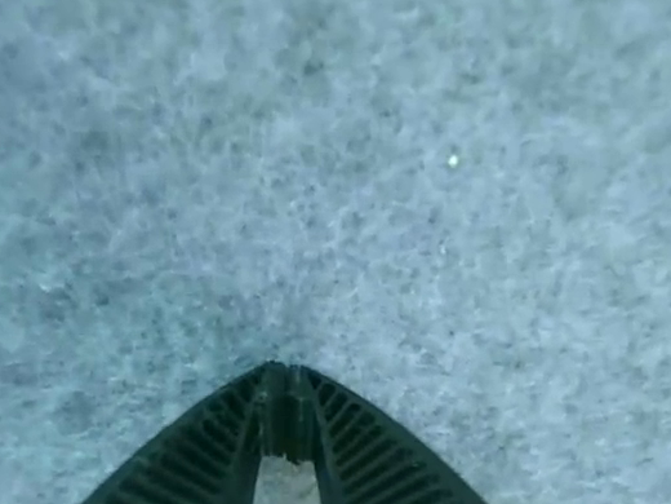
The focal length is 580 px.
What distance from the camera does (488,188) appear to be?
11.0 centimetres

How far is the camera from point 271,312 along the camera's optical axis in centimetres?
11.3

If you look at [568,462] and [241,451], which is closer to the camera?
[241,451]

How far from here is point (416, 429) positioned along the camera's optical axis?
0.120m

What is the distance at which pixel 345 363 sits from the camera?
11.6 centimetres

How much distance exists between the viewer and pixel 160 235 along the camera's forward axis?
10.9 cm

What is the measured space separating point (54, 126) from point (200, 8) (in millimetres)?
33

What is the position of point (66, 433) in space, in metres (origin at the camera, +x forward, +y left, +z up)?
(0.116, 0.054, -0.036)

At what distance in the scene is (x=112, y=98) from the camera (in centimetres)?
10.5

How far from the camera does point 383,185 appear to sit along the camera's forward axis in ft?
0.359

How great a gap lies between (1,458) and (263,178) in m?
0.078

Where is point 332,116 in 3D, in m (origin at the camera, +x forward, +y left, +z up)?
(0.107, 0.001, 0.025)

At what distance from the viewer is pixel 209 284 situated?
11.2 centimetres

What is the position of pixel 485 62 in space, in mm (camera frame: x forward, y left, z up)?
(106, -27, 34)

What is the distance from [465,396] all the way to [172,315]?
6.1 cm

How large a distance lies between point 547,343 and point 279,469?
60 mm

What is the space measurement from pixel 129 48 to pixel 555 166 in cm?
8.0

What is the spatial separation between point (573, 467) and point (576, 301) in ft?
0.121

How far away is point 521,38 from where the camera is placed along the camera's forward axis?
106 mm
